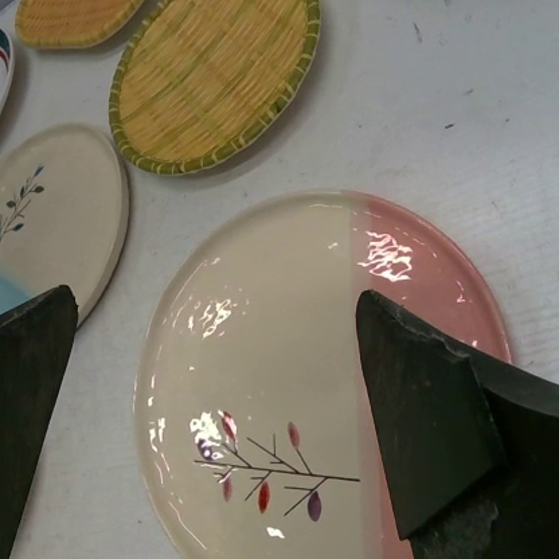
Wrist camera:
By how much should the gripper move forward to bring its tips level with the plate @ (258, 452)?
=> 0.2 inches
State the lateral offset of the plate @ (258, 452) with respect to the gripper tips.
=> 0.7 inches right
